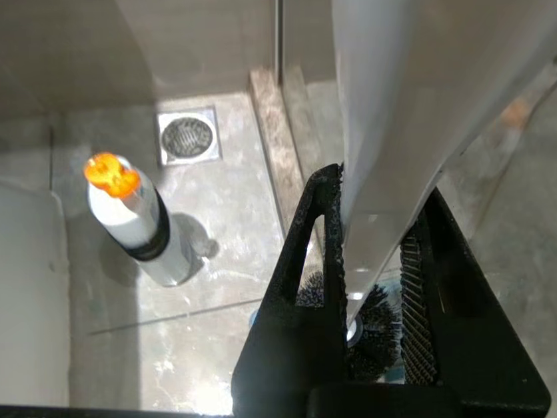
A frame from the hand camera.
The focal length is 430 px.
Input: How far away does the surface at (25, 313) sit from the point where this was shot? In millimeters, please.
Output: around 522 mm
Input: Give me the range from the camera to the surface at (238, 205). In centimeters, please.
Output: around 67.0 cm
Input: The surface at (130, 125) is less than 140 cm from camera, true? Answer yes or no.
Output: yes
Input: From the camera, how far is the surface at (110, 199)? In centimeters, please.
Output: around 41.7 cm
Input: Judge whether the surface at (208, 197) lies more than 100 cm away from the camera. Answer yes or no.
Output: no
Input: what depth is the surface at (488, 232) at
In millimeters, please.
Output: around 650 mm
